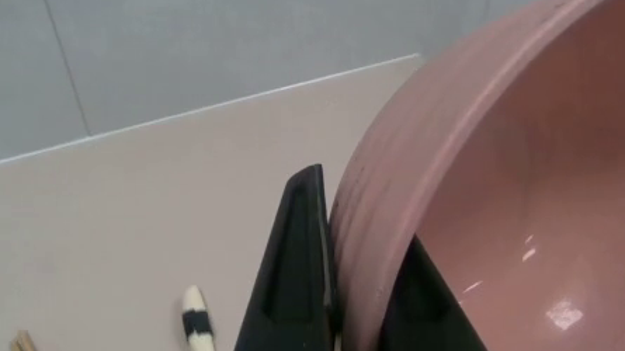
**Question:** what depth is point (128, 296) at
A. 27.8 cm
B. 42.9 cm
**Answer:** B. 42.9 cm

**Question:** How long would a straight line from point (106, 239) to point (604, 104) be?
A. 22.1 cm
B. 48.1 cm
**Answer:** B. 48.1 cm

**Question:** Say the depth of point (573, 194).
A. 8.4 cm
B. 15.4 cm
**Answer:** B. 15.4 cm

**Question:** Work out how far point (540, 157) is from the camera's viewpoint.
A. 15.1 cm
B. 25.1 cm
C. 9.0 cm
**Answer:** A. 15.1 cm

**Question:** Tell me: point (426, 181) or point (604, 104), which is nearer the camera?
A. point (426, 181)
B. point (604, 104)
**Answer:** A. point (426, 181)

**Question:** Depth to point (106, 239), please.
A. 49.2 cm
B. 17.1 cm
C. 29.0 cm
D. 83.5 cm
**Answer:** A. 49.2 cm

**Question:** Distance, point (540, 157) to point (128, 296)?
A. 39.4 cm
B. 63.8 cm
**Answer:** A. 39.4 cm

